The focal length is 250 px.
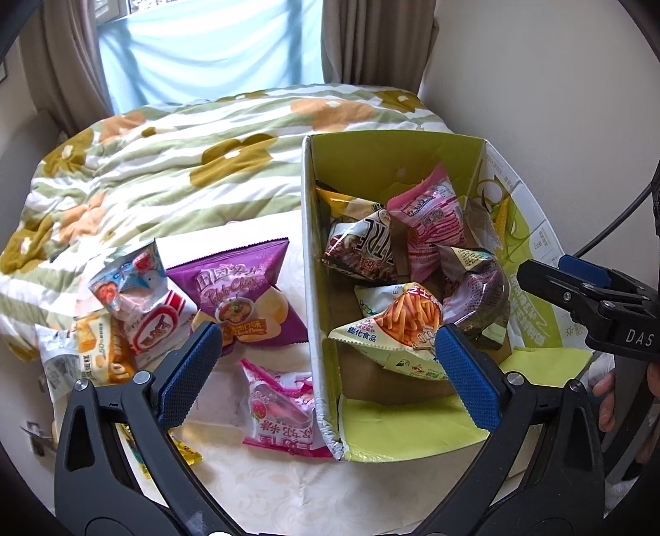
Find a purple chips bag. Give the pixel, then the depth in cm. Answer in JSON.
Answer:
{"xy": [239, 292], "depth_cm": 21.0}

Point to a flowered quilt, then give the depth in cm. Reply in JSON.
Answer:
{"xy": [185, 165], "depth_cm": 70.7}

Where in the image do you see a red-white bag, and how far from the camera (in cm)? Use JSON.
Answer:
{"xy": [157, 327], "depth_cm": 22.7}

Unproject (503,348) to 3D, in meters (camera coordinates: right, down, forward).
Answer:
(0.210, 0.115, 0.239)

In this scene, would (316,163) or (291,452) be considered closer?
(291,452)

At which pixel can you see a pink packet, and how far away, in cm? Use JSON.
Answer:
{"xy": [280, 408], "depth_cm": 19.0}

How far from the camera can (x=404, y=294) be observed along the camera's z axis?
8.45 inches

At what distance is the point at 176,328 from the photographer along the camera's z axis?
0.247 meters

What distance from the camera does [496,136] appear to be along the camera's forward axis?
2.345 ft

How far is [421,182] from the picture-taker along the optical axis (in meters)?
0.290

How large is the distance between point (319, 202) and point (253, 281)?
115mm

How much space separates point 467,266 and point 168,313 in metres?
0.324

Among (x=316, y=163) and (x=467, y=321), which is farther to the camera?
(x=316, y=163)

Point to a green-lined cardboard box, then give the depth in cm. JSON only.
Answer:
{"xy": [311, 247], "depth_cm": 19.4}

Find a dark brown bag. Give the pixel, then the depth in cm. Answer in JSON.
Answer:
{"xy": [474, 288], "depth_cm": 21.9}

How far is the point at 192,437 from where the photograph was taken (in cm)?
19.7

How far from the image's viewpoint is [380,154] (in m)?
0.289

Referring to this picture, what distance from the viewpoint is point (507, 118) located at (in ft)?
2.046

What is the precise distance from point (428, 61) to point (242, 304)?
54.49 inches

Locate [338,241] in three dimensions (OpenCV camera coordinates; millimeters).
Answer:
(9, -10, 241)

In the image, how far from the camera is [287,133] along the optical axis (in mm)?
764

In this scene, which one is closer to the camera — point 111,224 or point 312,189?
point 312,189

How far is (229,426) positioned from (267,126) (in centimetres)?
83.1
